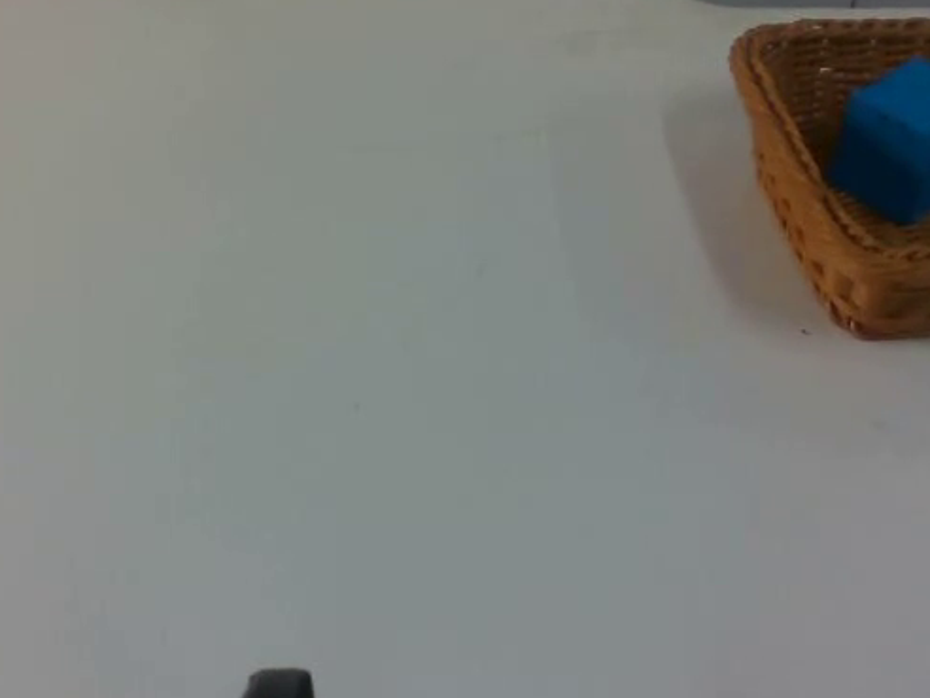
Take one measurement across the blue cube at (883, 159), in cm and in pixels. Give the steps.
Real size ≈ 6.3 cm
Edges: (883, 78), (883, 214)
Apparent size = 214 − 78 = 136 px
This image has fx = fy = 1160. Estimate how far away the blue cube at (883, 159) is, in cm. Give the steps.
Depth = focal length × real size ÷ apparent size = 1160 × 6.3 ÷ 136 = 53.7 cm
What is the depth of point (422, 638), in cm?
43.2
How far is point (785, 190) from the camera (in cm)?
53.6
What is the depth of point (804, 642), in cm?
43.4
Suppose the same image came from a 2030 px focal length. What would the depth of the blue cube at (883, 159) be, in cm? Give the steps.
Depth = focal length × real size ÷ apparent size = 2030 × 6.3 ÷ 136 = 94.0 cm
